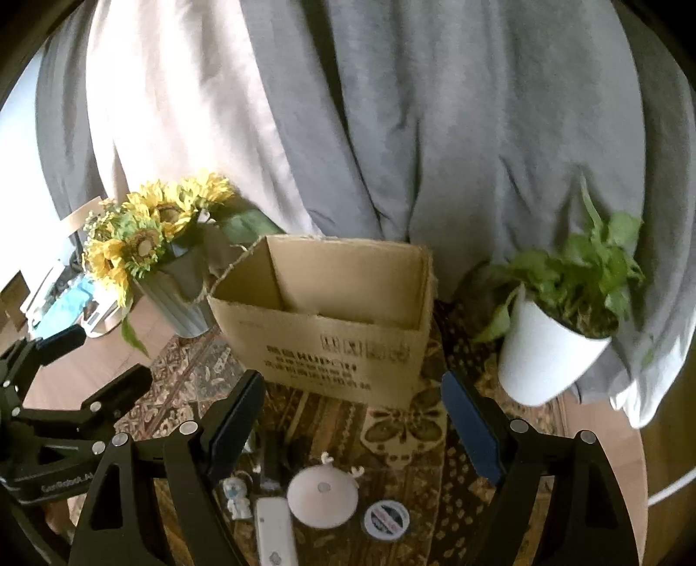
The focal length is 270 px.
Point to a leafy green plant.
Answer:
(583,270)

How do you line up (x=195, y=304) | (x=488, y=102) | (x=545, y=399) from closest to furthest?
(x=488, y=102)
(x=545, y=399)
(x=195, y=304)

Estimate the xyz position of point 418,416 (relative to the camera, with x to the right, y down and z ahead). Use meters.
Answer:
(0.082, 0.147, 0.305)

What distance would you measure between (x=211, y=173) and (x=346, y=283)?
28.7 cm

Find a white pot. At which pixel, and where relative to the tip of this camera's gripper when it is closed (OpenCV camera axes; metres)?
(544, 353), offset (0.207, 0.022, 0.103)

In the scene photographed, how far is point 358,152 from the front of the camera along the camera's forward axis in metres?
0.31

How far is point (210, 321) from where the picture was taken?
437 millimetres

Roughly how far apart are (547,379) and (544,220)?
8.43 inches

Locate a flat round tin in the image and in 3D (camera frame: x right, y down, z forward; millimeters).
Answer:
(385,520), at (32, 216, 194)

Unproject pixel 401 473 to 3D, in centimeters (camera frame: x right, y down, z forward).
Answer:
(5.4, 19.4, 24.9)

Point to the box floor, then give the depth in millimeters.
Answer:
(344, 311), 425 millimeters

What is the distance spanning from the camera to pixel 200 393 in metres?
0.33

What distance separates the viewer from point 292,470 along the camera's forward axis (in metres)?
0.24

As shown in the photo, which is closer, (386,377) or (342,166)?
(386,377)

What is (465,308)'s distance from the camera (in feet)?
1.38

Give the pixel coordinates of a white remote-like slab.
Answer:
[274, 536]

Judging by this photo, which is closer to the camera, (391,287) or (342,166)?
(342,166)

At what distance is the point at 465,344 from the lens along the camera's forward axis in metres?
0.39

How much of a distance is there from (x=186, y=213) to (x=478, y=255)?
15.64 inches

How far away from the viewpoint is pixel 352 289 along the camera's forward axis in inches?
15.42

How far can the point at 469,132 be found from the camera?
0.734ft

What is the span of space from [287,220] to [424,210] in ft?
0.77
